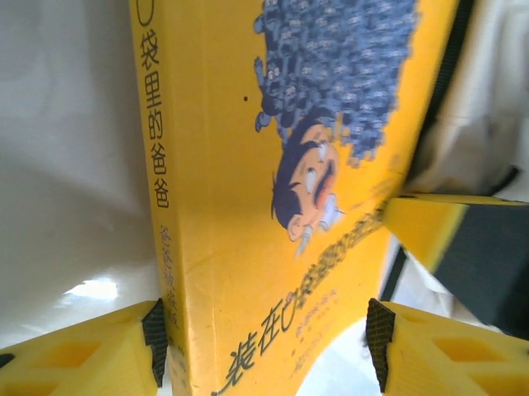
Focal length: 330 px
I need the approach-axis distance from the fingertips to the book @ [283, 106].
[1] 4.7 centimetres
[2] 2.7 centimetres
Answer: [2] 2.7 centimetres
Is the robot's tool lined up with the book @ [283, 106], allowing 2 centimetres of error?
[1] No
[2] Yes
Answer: [1] No
